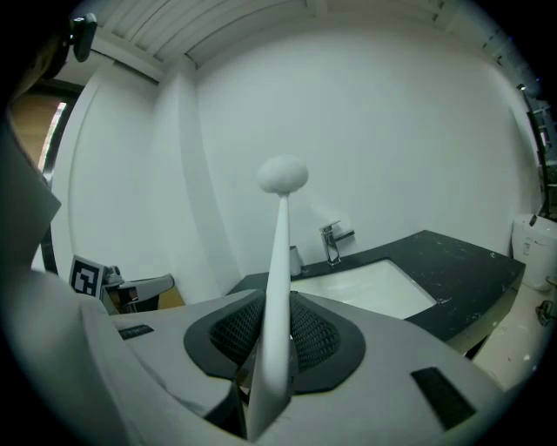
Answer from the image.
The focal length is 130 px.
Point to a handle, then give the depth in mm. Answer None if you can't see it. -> x=279, y=279, 112 millimeters
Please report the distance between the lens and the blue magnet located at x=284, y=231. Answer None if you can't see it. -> None
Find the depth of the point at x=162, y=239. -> 691 millimeters
